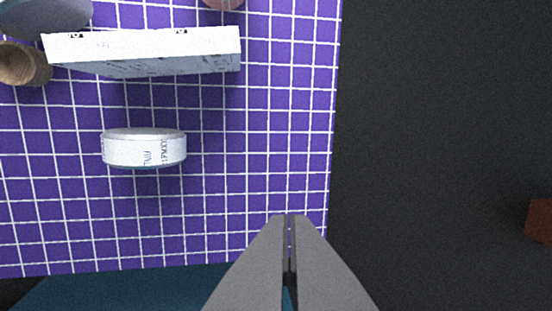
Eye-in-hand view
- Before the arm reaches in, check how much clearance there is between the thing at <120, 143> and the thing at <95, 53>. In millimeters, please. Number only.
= 58
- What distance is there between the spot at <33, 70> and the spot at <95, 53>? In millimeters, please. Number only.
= 137
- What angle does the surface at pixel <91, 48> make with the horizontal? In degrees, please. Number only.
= 0
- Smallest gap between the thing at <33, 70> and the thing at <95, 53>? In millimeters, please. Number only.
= 67
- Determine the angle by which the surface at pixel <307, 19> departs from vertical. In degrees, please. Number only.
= 90
